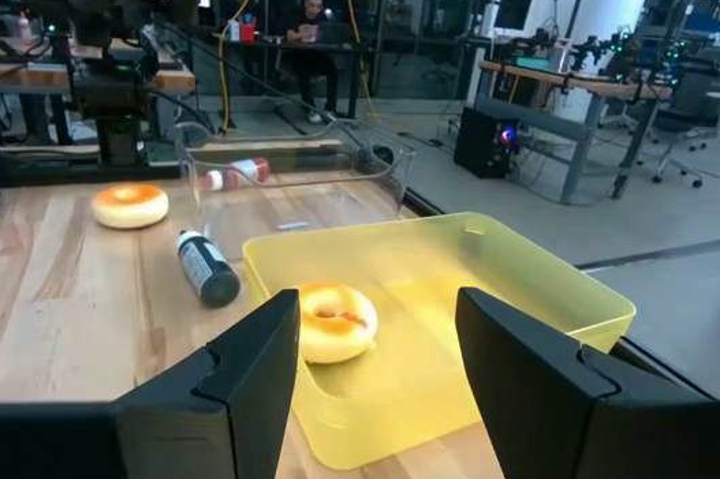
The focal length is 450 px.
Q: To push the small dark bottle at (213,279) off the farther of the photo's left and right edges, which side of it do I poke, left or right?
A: left
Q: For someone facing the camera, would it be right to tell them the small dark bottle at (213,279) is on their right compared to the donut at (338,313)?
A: yes
